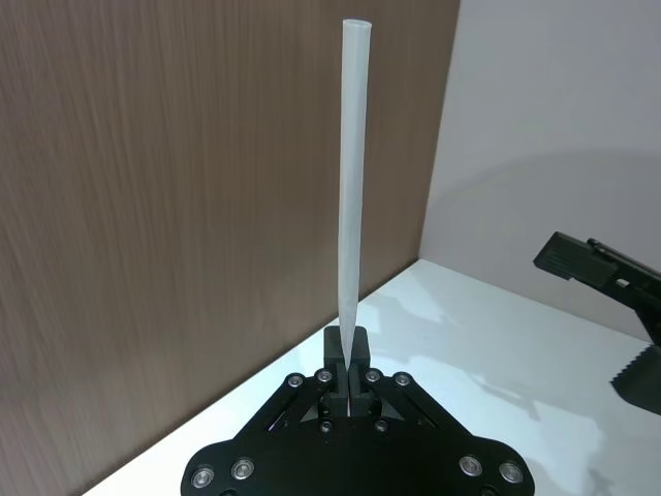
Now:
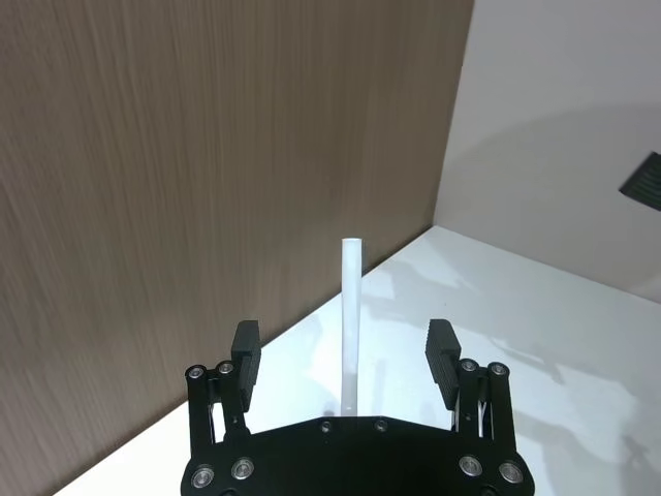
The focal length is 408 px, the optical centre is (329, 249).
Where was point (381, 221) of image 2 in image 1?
[367, 258]
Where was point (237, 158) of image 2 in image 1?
[222, 207]
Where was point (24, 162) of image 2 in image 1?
[29, 221]
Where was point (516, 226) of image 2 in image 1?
[499, 262]
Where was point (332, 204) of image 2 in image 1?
[316, 244]
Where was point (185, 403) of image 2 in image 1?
[172, 434]
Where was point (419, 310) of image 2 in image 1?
[403, 345]
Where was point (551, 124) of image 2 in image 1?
[526, 167]
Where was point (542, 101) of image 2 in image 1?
[517, 146]
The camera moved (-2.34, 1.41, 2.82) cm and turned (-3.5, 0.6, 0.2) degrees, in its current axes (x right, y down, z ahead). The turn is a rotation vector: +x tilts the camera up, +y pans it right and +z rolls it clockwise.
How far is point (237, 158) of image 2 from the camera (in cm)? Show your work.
In image 1: (222, 207)
Lens distortion: small
Corrected for the turn = (222, 207) rotated by (3.5, -0.6, -0.2) degrees = (216, 182)
Shift in y = 182 - 158 = 24 px
Pixels from centre = 182 - 249 = -67 px
Depth = (focal length * move down - pixels from centre * move ahead) / shift = (408 * 1.41 - (-67) * 2.82) / 24 = (575.28 - (-188.94)) / 24 = 764.22 / 24 = 31.8 cm
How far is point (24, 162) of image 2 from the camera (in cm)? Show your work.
In image 1: (29, 221)
Lens distortion: small
Corrected for the turn = (29, 221) rotated by (3.5, -0.6, -0.2) degrees = (20, 197)
Shift in y = 197 - 162 = 35 px
Pixels from centre = 197 - 249 = -52 px
Depth = (focal length * move down - pixels from centre * move ahead) / shift = (408 * 1.41 - (-52) * 2.82) / 35 = (575.28 - (-146.64)) / 35 = 721.92 / 35 = 20.6 cm
